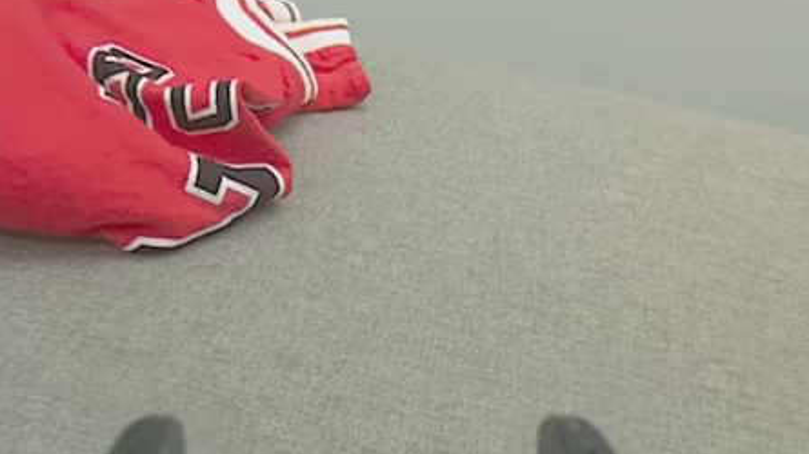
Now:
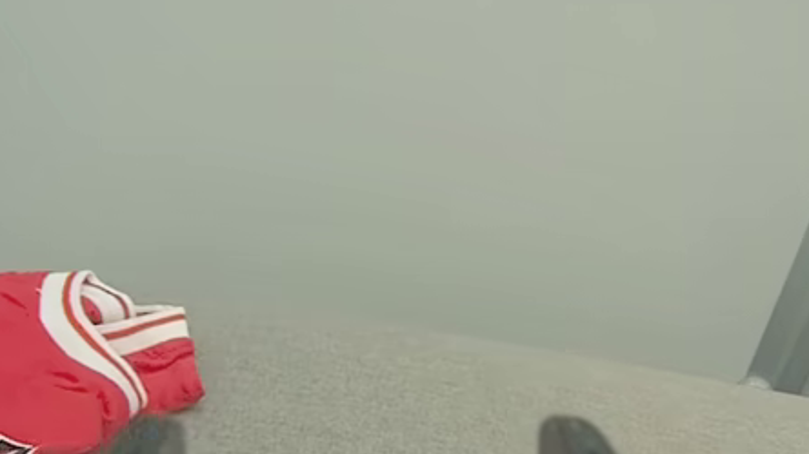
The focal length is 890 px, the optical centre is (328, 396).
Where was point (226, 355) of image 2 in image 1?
[383, 74]
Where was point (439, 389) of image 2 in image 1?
[591, 115]
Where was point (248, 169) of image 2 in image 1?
out of view
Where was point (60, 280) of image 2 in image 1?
out of view
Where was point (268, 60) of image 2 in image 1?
out of view
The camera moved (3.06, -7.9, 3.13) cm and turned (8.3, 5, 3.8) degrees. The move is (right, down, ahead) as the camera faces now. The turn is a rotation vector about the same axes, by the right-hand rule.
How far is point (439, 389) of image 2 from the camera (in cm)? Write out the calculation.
Match in image 1: (591, 115)
Lens distortion: small
With the camera's turn undone = (591, 115) rotated by (-8.3, -5, -3.8) degrees = (487, 242)
Shift in y = 242 - 389 = -147 px
Pixels from centre = 242 - 396 = -154 px
Depth = (focal length * move down - pixels from centre * move ahead) / shift = (890 * (-7.9) - (-154) * 3.13) / (-147) = (-7031 - (-482.02)) / (-147) = -6548.98 / (-147) = 44.6 cm
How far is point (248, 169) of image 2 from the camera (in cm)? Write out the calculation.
Match in image 1: out of view, so can't triangulate
Depth by eye: about 77.4 cm
